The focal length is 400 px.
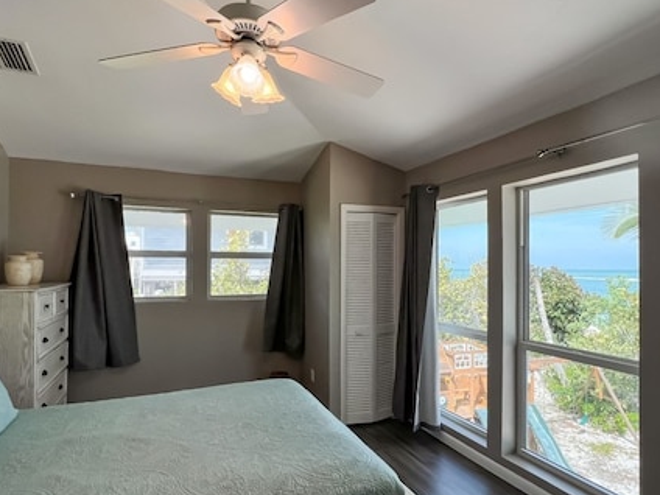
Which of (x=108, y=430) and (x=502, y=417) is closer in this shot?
(x=108, y=430)

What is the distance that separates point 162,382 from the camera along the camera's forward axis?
12.7ft

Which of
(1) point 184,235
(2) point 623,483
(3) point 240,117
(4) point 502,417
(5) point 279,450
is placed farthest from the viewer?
(1) point 184,235

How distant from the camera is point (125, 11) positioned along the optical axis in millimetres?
2247

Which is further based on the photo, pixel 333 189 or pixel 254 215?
pixel 254 215

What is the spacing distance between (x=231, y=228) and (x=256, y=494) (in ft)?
10.7

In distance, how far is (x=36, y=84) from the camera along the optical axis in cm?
282

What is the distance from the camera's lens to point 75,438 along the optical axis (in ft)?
5.48

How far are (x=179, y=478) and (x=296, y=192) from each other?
11.1 feet

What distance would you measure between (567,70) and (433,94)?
0.74 meters

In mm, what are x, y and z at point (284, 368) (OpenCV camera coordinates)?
(-482, 1295, 4261)

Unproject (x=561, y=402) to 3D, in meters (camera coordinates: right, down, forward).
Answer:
(1.47, 0.98, 2.46)

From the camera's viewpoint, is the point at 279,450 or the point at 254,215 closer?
the point at 279,450

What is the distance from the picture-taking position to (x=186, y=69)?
8.99 ft

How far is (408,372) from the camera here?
3378 millimetres

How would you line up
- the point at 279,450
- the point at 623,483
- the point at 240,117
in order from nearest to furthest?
the point at 279,450
the point at 623,483
the point at 240,117

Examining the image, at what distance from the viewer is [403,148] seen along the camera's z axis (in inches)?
131

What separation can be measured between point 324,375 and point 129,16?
9.66 ft

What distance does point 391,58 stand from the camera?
2.27 m

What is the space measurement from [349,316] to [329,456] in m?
2.10

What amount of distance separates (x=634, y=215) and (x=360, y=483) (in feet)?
6.41

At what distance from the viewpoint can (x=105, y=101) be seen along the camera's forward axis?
9.84ft

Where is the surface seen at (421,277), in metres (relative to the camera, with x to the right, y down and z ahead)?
(0.77, 0.26, 3.32)
